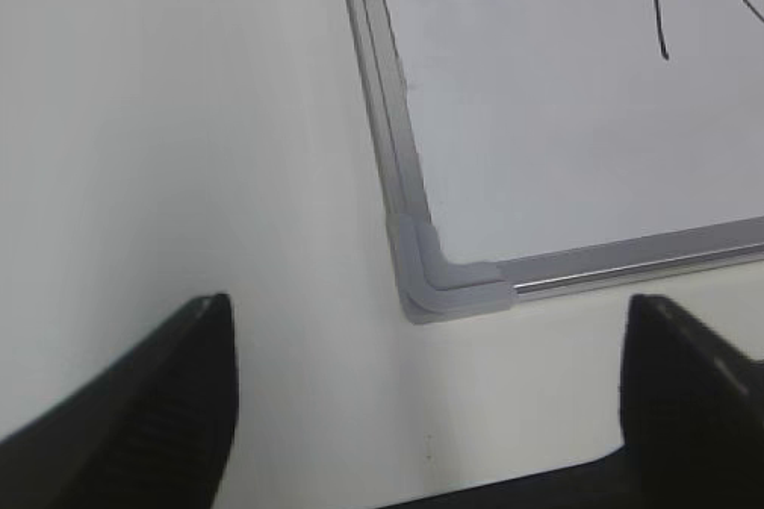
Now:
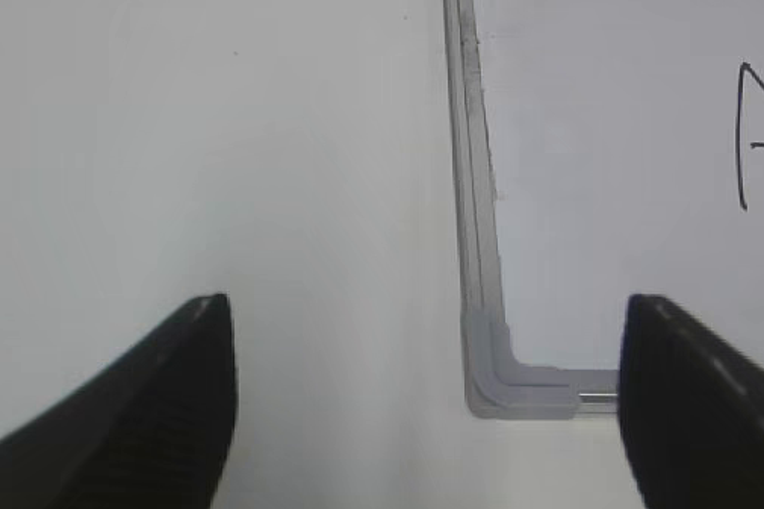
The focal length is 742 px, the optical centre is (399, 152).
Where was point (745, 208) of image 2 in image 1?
[666, 57]
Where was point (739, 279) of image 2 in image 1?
[665, 136]
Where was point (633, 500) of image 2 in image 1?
[578, 380]
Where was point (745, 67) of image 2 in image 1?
out of view
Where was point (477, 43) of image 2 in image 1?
out of view
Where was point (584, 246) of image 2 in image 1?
[505, 126]
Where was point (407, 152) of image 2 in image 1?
[303, 48]
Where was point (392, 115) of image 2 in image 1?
[280, 8]
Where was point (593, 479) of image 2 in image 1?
[537, 367]
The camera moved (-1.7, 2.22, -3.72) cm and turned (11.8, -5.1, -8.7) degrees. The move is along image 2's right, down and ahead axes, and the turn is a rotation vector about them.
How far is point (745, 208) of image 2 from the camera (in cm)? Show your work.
Match in image 1: (666, 57)
Lens distortion: small
With the camera's turn undone = (666, 57) rotated by (-11.8, 5.1, 8.7) degrees = (743, 258)
Parallax in y = 258 - 208 = 50 px
Pixels from centre = 258 - 152 = 106 px
Depth = (focal length × move down - pixels from centre × move ahead) / parallax = (742 × 2.22 - 106 × (-3.72)) / 50 = (1647.24 - (-394.32)) / 50 = 2041.56 / 50 = 40.8 cm
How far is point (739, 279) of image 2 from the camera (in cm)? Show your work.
Match in image 1: (665, 136)
Lens distortion: small
With the camera's turn undone = (665, 136) rotated by (-11.8, 5.1, 8.7) degrees = (737, 341)
Parallax in y = 341 - 279 = 62 px
Pixels from centre = 341 - 152 = 189 px
Depth = (focal length × move down - pixels from centre × move ahead) / parallax = (742 × 2.22 - 189 × (-3.72)) / 62 = (1647.24 - (-703.08)) / 62 = 2350.32 / 62 = 37.9 cm
